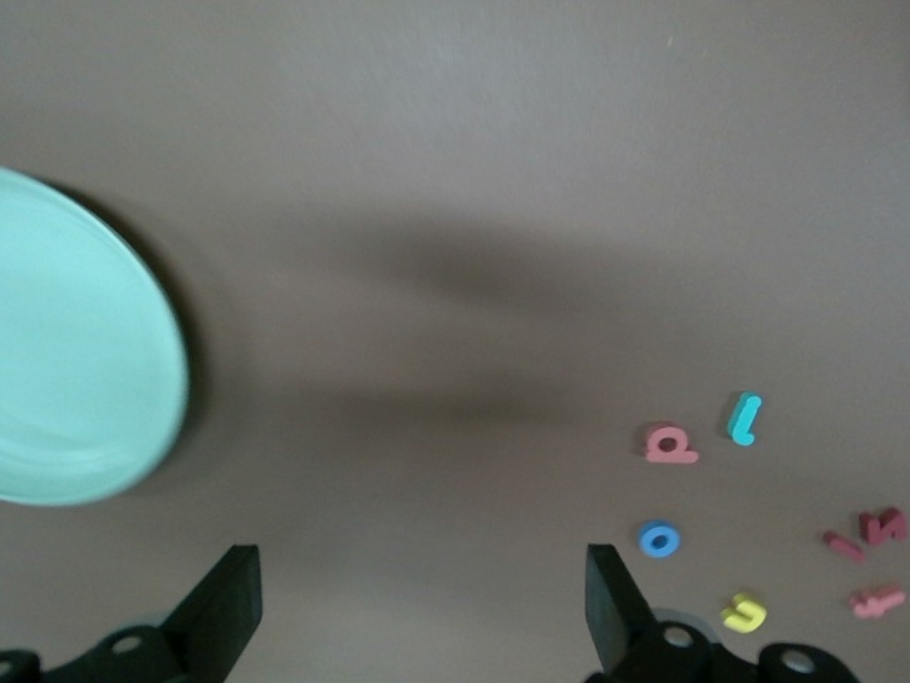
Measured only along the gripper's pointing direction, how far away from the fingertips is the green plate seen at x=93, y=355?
Roughly 16.6 cm.
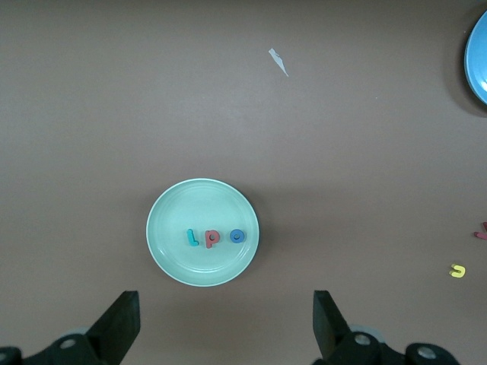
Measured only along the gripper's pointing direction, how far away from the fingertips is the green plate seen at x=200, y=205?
Roughly 36.7 cm.
